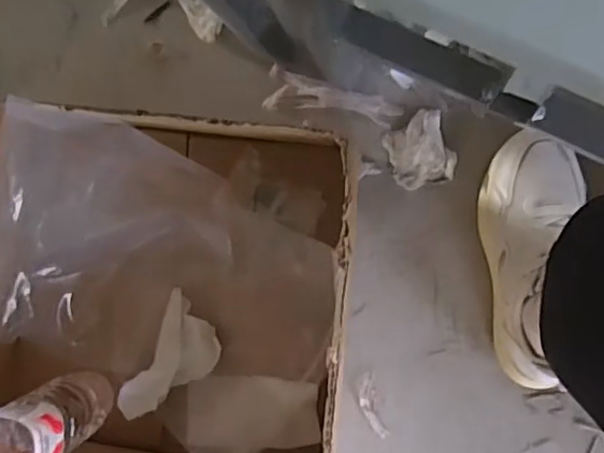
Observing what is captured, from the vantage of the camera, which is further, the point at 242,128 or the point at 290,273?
the point at 290,273

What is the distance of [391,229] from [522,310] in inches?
6.25

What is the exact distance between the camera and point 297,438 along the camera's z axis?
64.8 cm

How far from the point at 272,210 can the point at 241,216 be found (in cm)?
4.1

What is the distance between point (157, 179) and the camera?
601mm

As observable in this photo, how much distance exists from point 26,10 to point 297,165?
350 mm

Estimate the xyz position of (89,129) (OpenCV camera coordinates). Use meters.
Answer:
(-0.198, -0.091, 0.569)

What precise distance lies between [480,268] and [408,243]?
79 millimetres

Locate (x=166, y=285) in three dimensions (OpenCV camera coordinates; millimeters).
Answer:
(-145, 62, 653)

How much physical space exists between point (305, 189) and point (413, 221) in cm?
11.9

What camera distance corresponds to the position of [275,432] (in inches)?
25.41

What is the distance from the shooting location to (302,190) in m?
0.632

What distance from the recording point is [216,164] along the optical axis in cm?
65.3

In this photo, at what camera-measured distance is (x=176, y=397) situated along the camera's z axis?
25.97 inches

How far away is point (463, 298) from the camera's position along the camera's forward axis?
646 mm

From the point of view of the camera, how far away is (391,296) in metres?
0.653

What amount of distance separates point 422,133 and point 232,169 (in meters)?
0.202

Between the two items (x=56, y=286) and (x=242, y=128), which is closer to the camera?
(x=242, y=128)

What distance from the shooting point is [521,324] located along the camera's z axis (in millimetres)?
562

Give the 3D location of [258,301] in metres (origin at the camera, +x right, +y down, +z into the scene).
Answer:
(-0.045, 0.078, 0.640)

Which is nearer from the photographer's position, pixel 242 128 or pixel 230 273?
pixel 242 128
